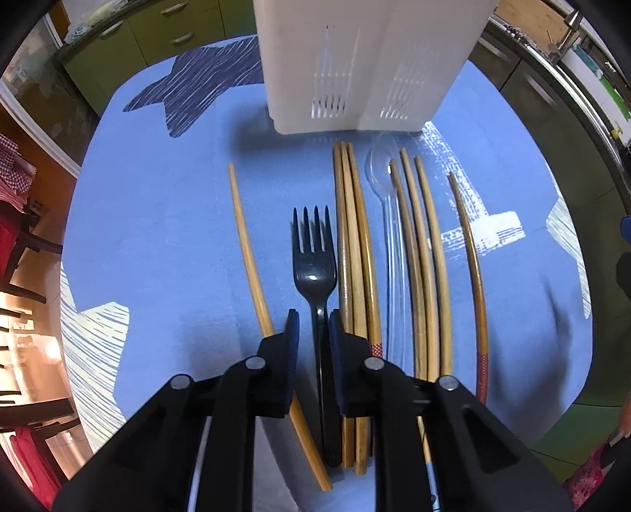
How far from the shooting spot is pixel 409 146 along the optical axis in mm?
178

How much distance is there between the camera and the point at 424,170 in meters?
0.17

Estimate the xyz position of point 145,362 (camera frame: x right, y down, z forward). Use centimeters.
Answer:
(-11.6, 7.2, 12.7)

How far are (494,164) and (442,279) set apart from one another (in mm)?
152

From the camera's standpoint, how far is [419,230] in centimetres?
15.5

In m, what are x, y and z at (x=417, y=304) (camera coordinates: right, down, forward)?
(0.067, 0.029, 0.143)

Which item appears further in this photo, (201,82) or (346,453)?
(201,82)

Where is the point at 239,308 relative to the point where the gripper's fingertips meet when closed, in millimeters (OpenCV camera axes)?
(-44, -4, 10)

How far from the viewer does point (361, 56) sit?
0.342 feet

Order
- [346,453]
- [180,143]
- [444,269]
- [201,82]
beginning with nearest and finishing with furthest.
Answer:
[346,453] → [444,269] → [180,143] → [201,82]

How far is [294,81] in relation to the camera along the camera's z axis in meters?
0.12

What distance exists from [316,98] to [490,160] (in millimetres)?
184

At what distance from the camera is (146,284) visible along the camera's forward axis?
0.14 metres

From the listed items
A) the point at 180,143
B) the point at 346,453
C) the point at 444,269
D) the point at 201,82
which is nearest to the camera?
the point at 346,453

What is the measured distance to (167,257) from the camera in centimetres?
14.7

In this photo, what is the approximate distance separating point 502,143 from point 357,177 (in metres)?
0.20

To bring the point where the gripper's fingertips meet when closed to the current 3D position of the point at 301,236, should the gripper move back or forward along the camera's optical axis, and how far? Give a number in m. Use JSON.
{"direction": "forward", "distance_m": 0.022}

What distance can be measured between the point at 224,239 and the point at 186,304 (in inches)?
1.95

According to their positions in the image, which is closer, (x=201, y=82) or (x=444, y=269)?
(x=444, y=269)

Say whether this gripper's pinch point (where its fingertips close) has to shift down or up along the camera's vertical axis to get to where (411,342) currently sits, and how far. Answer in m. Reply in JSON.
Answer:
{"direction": "down", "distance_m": 0.019}

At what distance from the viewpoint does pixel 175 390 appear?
6.1 cm

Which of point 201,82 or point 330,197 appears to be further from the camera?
point 201,82

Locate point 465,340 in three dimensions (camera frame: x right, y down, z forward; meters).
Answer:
(0.108, 0.058, 0.139)

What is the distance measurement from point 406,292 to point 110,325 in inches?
8.50

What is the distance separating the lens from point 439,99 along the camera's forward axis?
13.8 cm

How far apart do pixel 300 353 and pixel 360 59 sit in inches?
7.12

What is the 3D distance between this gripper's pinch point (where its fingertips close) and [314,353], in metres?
0.02
